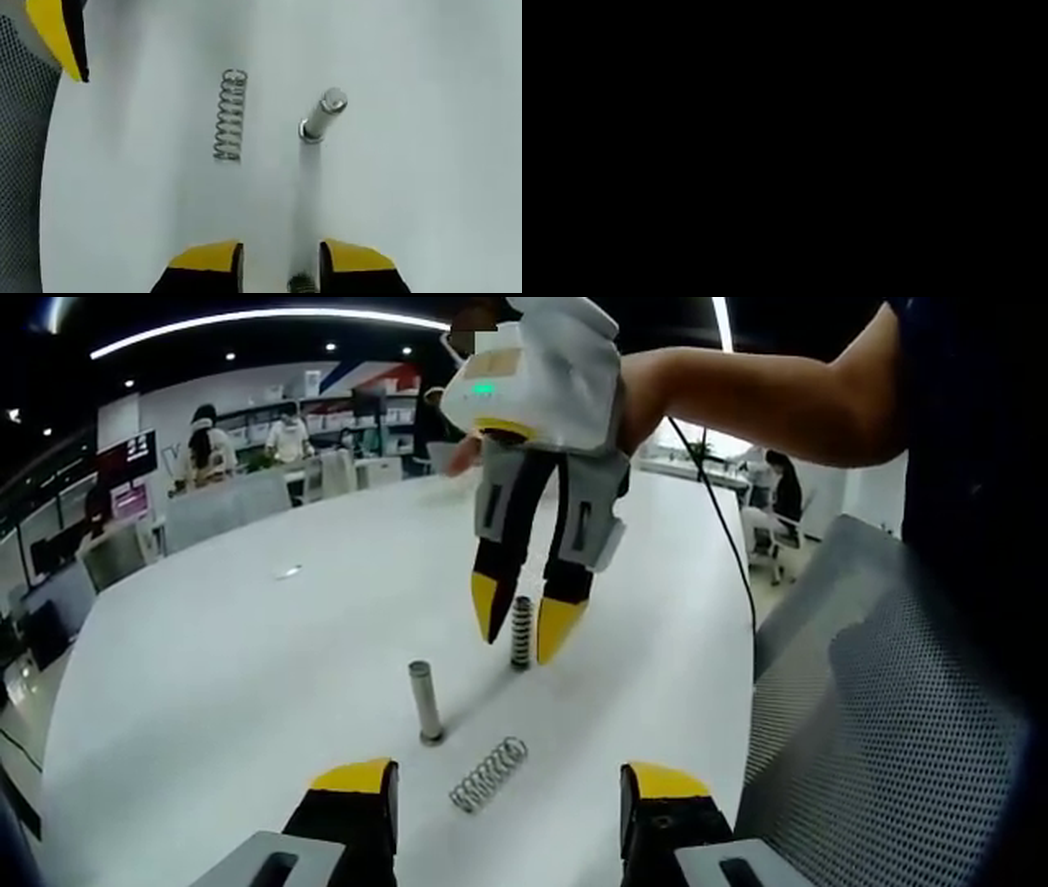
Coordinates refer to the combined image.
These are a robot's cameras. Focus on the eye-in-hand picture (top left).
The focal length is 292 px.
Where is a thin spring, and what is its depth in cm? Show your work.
Position in the image: (228, 116)
Opposite edges: (226, 160), (234, 68)
Size in the image = sqrt((234 - 226)^2 + (160 - 68)^2) = 92 px
True size ≈ 5.7 cm
Depth = focal length * true size / size in the image = 292 * 5.7 / 92 = 18.1 cm
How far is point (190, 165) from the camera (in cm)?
16.5
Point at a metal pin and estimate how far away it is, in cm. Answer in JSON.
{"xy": [322, 116], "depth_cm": 12.7}
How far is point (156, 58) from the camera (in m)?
0.183
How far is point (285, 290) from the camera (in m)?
0.146
